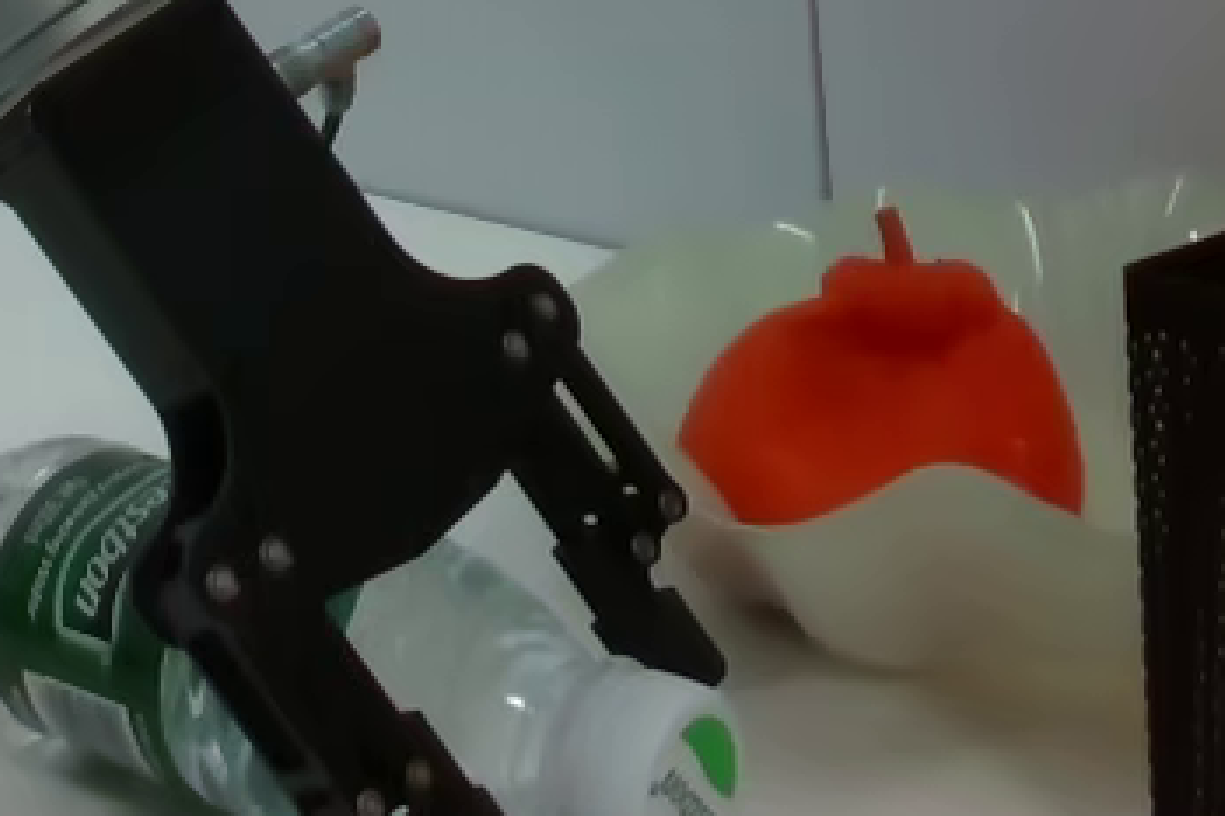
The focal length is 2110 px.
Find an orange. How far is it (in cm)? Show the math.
Pixel: (880, 390)
Endpoints: (705, 375), (1051, 359)
Size in pixels = sqrt((1051 - 705)^2 + (375 - 359)^2) = 346 px
Physical size ≈ 7.2 cm
Distance = focal length * physical size / size in pixels = 2110 * 7.2 / 346 = 43.9 cm
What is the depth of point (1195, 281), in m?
0.309
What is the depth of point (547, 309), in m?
0.335
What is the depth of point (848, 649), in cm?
42.1
